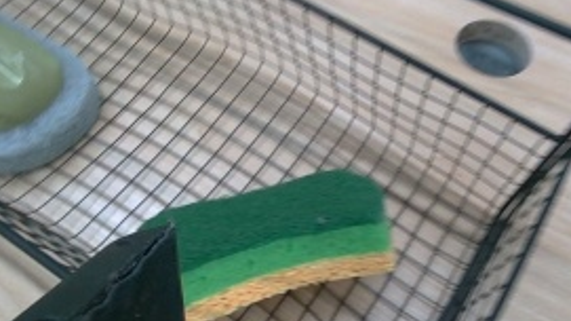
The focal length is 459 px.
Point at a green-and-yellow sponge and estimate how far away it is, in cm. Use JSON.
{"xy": [281, 239], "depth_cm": 16.5}
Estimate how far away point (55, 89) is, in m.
0.235
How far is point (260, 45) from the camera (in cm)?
28.5
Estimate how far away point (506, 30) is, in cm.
30.7
